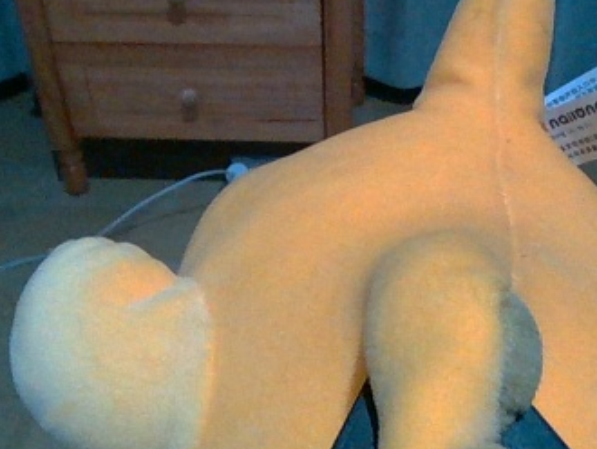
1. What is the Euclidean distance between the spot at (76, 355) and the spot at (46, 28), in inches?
about 40.6 inches
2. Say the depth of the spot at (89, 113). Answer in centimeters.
about 114.4 centimeters
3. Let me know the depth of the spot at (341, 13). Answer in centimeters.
about 103.4 centimeters
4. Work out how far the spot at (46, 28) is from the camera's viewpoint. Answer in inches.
about 42.3 inches
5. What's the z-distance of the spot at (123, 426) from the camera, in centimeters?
about 14.0 centimeters
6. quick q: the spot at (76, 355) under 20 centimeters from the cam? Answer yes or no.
yes
